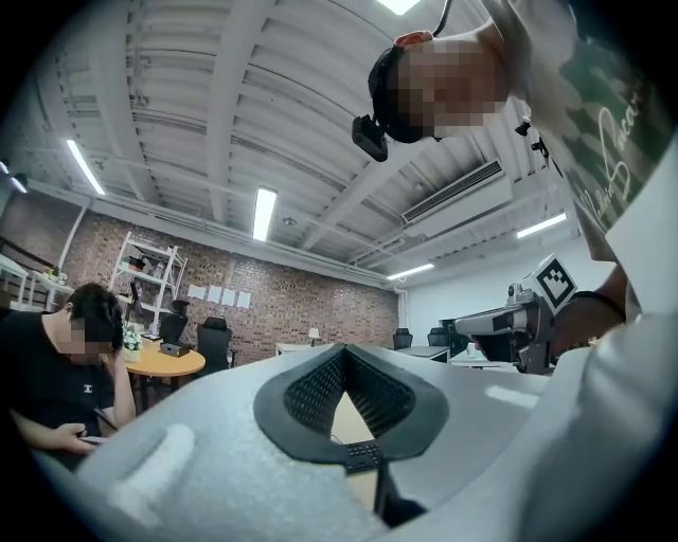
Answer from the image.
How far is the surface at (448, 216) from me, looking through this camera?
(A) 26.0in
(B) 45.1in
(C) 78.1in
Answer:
C
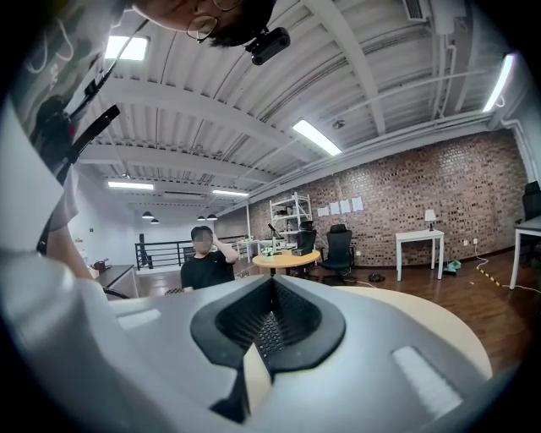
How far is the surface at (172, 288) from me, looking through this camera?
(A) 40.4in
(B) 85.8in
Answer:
B
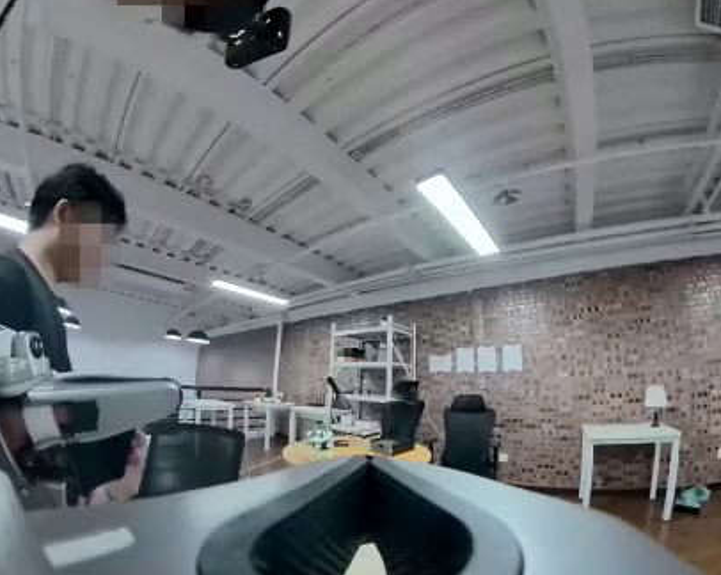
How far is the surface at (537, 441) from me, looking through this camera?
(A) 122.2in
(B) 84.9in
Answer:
B
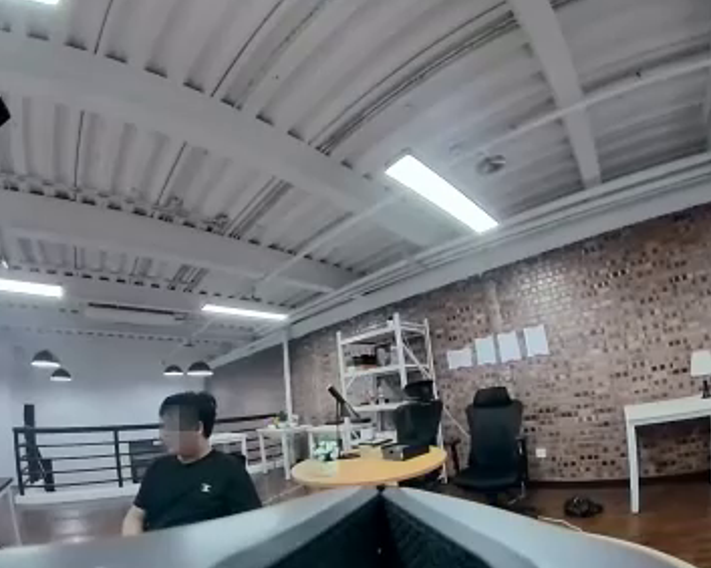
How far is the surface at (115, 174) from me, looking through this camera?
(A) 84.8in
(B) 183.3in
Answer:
A
